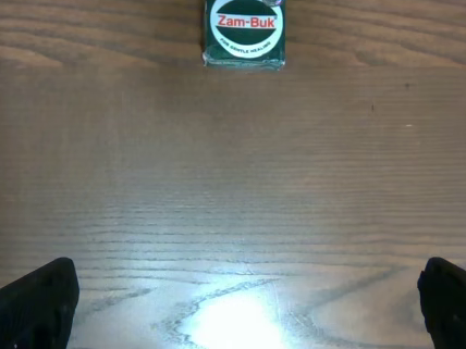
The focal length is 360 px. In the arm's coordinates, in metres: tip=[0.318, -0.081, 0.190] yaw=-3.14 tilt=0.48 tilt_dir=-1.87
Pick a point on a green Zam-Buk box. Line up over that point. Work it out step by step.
Green Zam-Buk box: at (245, 4)
Going straight down, the gripper lands at: (208, 194)
Gap right in the picture ≈ 0.025 m
Gap up in the picture ≈ 0.148 m
Picture right, in the arm's axes = (cos(yaw), sin(yaw)) = (cos(-3.14), sin(-3.14)) = (-1.000, -0.002)
Picture up, in the arm's axes = (-sin(yaw), cos(yaw)) = (0.002, -1.000)
Move = gap right × picture right + gap up × picture up = 0.025 × (-1.000, -0.002) + 0.148 × (0.002, -1.000) = (-0.025, -0.148) m
Target = tip + move = (0.318, -0.081) + (-0.025, -0.148) = (0.293, -0.229) m
Length of the move = √((-0.025)² + (-0.148)²) = 0.150 m
Already lined up (within 0.02 m)? 0.150 ≥ 0.02, so no
